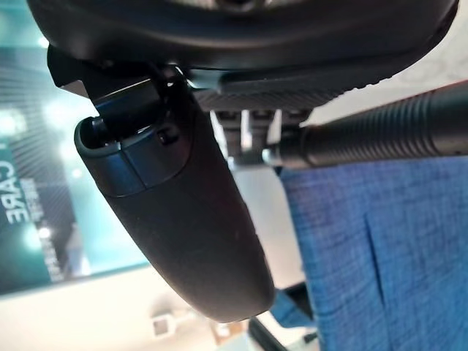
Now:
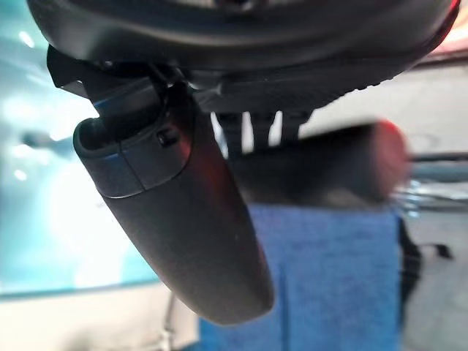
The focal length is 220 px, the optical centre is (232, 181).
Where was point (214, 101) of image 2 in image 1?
on the gripper
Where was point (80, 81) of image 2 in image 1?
on the gripper
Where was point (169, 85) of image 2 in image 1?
on the gripper
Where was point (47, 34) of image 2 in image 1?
on the gripper
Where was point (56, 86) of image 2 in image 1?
on the gripper
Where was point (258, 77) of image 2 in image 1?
on the gripper
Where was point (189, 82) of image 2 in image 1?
on the gripper
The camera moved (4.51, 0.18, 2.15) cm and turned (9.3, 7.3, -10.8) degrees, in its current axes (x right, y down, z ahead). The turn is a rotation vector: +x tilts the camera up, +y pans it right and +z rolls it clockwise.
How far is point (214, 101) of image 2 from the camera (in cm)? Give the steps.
Same point in image 1: it moves with the camera, so can't triangulate
Estimated depth ≈ 7.0 cm
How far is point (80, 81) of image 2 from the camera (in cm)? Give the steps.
Same point in image 1: it moves with the camera, so can't triangulate
Estimated depth ≈ 5.3 cm
